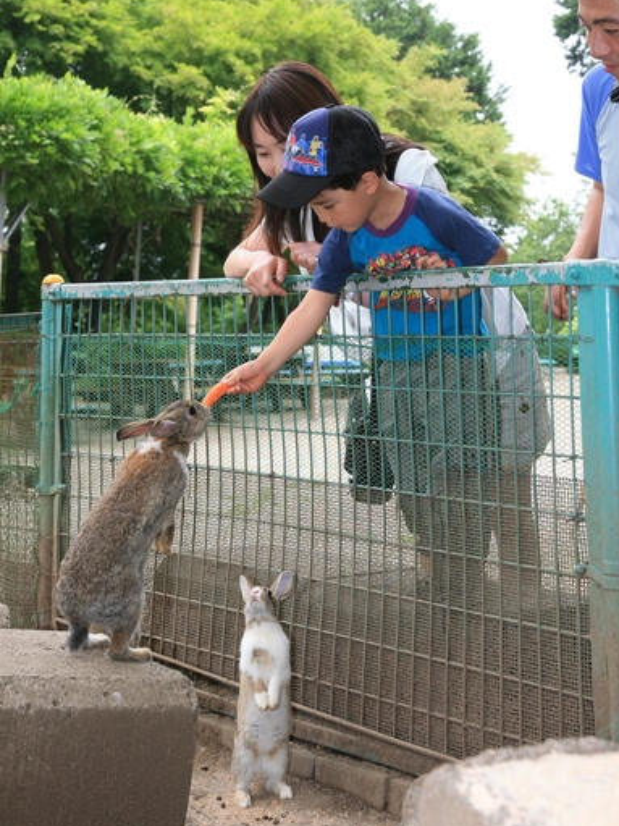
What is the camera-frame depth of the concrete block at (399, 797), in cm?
385.5
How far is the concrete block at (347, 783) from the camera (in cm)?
400.4
